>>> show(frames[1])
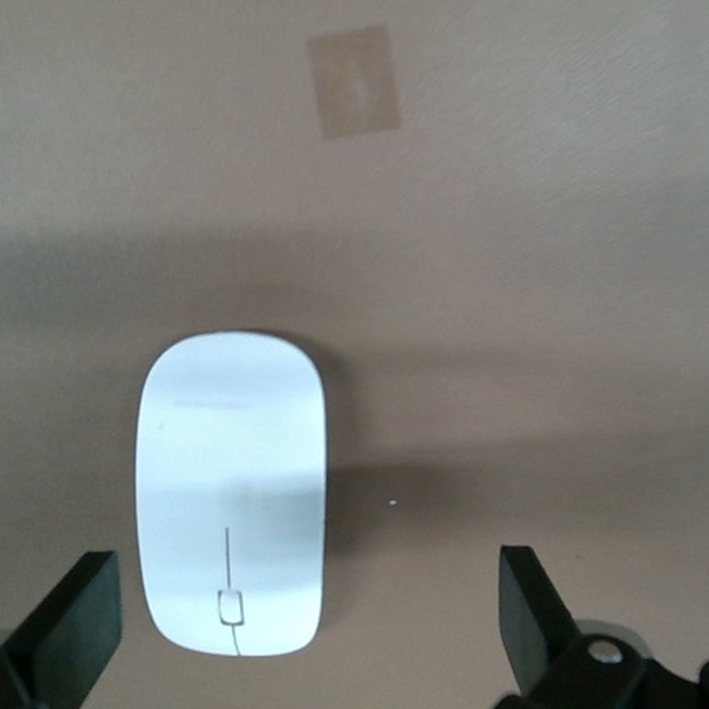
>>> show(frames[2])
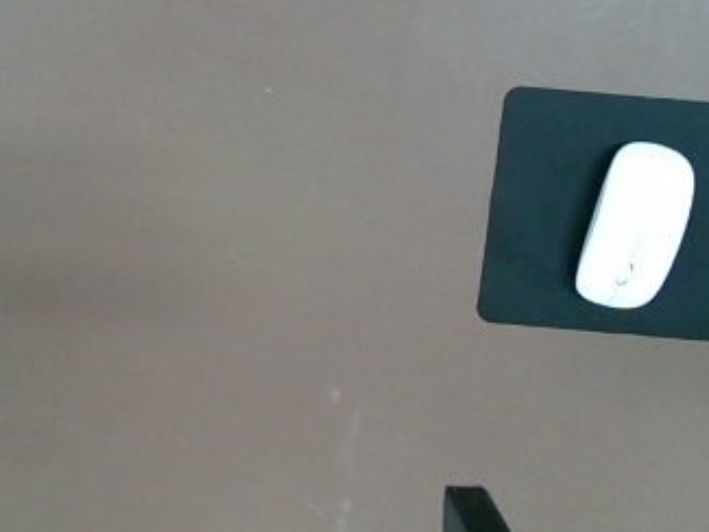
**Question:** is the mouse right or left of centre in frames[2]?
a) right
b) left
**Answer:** a)

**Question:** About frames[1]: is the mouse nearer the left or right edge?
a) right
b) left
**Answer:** b)

